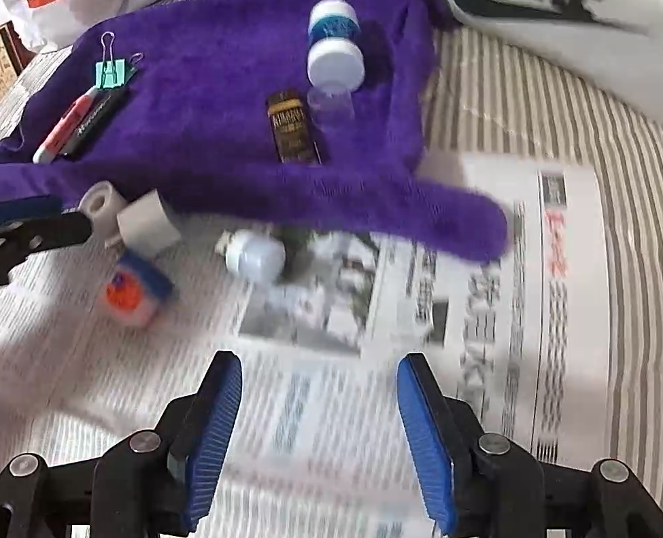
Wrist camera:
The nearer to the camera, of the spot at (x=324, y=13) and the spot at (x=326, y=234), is the spot at (x=326, y=234).
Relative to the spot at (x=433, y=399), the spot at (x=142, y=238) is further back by 4.6 inches.
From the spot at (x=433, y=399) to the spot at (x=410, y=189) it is 4.2 inches.
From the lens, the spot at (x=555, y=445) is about 5.8 inches away.
